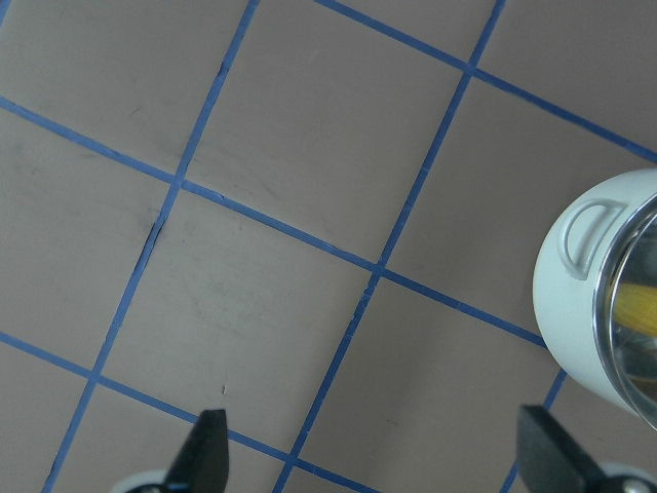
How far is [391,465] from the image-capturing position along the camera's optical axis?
0.538 m

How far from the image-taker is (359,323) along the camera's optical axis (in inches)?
20.67

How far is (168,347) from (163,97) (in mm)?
271

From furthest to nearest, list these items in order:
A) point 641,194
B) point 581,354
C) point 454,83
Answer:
point 454,83 > point 581,354 > point 641,194

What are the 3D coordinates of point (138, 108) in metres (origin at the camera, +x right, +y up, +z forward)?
(-0.207, 0.146, 0.505)

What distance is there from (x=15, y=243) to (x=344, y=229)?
0.357 meters

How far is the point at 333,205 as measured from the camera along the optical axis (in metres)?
0.515

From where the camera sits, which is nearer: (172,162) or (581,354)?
(581,354)

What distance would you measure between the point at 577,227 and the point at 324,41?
0.313 meters

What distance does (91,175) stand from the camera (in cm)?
50.9

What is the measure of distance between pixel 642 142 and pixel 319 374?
0.435 m

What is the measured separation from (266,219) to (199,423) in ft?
1.279

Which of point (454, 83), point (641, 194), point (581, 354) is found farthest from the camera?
point (454, 83)

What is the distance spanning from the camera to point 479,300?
525 mm

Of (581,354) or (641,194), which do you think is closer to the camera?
(641,194)

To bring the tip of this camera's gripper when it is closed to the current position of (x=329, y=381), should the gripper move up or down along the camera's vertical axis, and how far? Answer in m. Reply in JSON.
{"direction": "down", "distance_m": 0.093}

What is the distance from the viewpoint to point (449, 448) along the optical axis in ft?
1.762

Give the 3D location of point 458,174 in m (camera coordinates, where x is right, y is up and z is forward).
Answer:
(0.136, 0.078, 0.515)

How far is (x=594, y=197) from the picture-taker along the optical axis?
441 mm

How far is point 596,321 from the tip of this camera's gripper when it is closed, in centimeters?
31.8

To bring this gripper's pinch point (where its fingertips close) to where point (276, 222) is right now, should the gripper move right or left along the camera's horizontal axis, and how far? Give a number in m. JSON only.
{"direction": "left", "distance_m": 0.073}

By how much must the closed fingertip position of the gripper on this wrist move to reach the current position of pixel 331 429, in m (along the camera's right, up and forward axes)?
(-0.014, -0.148, 0.373)

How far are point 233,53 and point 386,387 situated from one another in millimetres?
398

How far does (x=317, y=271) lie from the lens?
52.0 cm

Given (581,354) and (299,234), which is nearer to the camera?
(581,354)

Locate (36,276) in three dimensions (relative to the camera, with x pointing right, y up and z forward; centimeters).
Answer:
(-32.3, -3.4, 51.6)

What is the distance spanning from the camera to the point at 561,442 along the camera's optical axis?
0.121m
